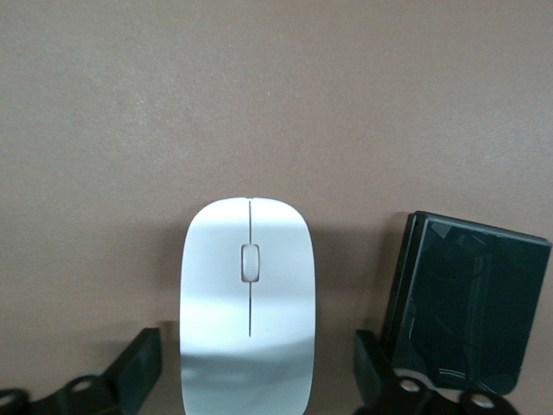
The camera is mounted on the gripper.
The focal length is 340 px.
What's the range from the camera to point (341, 162)?
Its depth is about 164 millimetres.
Less than 300 millimetres between the lens and the mouse?
Yes.
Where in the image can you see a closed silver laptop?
The camera can't see the closed silver laptop from here.
Tell me the distance from the viewpoint to point (216, 191).
It's roughly 158 millimetres from the lens.
